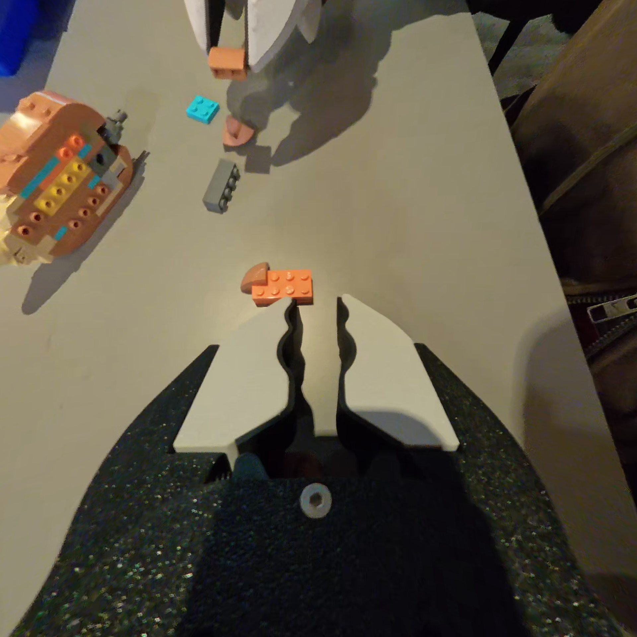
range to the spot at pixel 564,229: 17.5 centimeters
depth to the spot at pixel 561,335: 15.5 centimeters
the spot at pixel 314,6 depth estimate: 14.5 centimeters
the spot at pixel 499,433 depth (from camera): 6.5 centimeters
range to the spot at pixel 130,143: 17.4 centimeters
